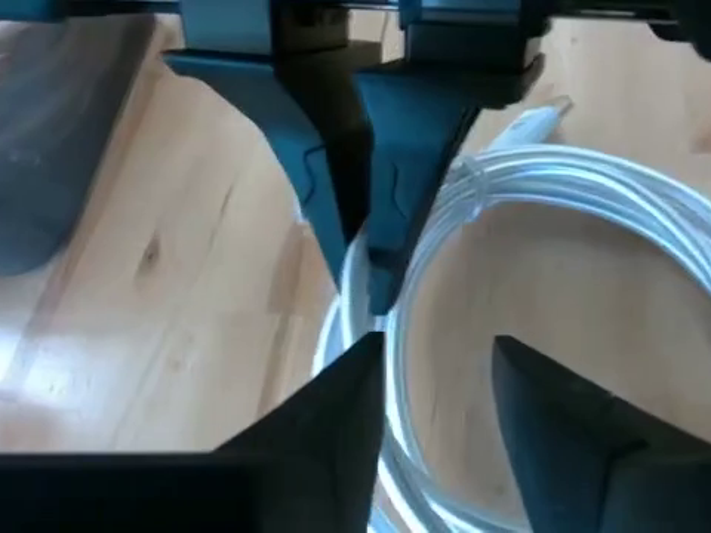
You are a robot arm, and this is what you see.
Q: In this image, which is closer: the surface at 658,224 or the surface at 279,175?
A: It looks like the surface at 658,224 is nearer.
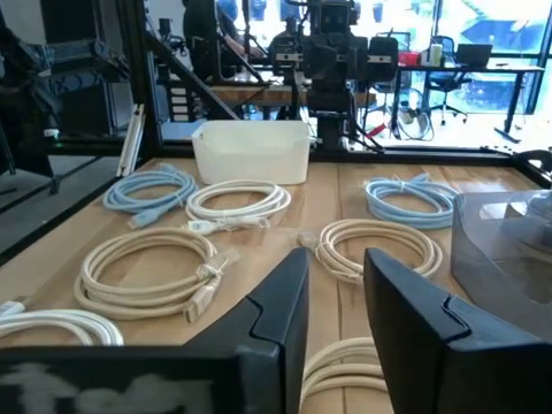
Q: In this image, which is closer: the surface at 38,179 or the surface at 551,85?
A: It looks like the surface at 38,179 is nearer.
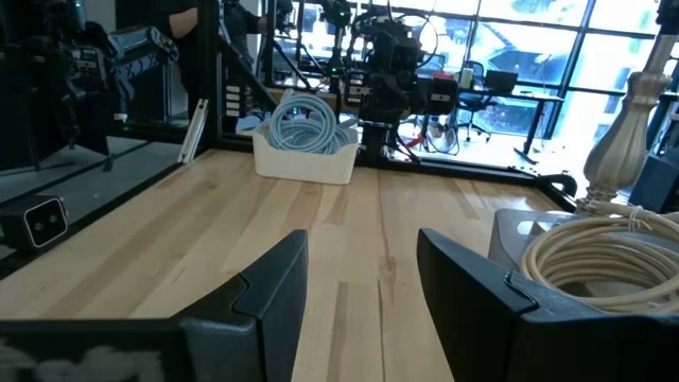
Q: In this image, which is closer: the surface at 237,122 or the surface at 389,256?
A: It looks like the surface at 389,256 is nearer.
